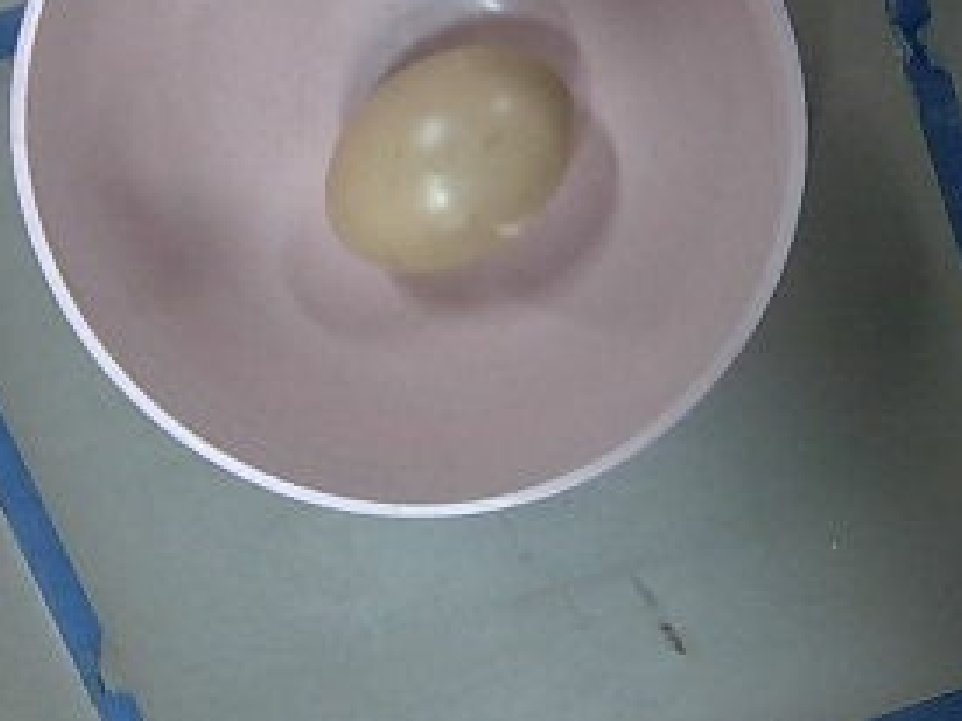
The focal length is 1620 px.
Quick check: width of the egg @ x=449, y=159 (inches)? about 2.2 inches
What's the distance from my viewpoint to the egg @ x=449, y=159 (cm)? about 32.9 centimetres
